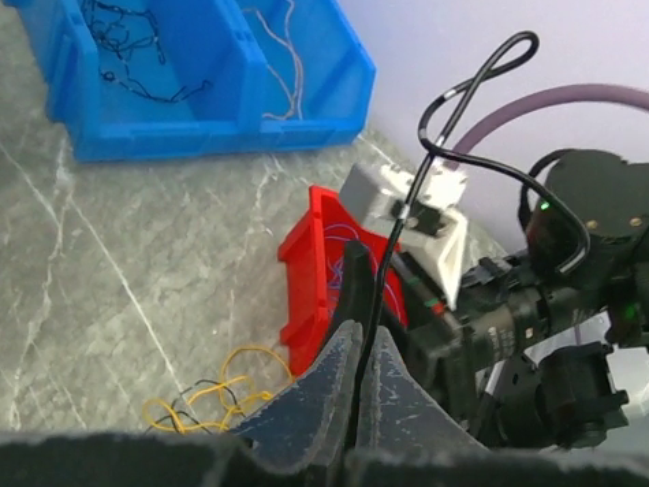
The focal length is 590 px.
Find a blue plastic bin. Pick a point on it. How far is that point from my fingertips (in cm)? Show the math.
Where the fingertips would meet: pixel (367, 336), depth ≈ 14.9 cm
Blue plastic bin: pixel (170, 71), depth ≈ 61.5 cm
Ahead = object depth − fingertip depth = 61.5 − 14.9 = 46.6 cm
Right of the fingertips ≈ -22.6 cm
Down from the fingertips ≈ -22.1 cm
Distance = √(ahead² + right² + down²) = √(46.6² + (-22.6)² + (-22.1)²) = 56.3 cm
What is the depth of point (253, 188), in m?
0.608
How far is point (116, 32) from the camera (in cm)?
59.9
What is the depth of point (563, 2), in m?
0.642
